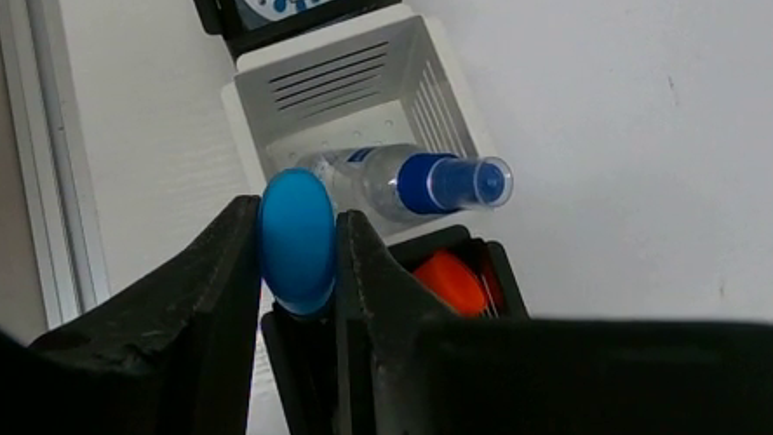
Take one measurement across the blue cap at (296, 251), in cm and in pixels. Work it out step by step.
Actual size ≈ 2.9 cm
Edge pixels: (296, 169), (296, 314)
Size in the image = 314 − 169 = 145 px
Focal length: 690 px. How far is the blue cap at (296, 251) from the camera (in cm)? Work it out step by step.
Depth = focal length × actual size ÷ size in the image = 690 × 2.9 ÷ 145 = 13.8 cm
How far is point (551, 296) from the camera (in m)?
0.330
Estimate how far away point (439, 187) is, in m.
0.237
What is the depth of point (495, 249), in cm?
23.1
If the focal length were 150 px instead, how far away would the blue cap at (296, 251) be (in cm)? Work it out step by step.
Depth = focal length × actual size ÷ size in the image = 150 × 2.9 ÷ 145 = 3.0 cm
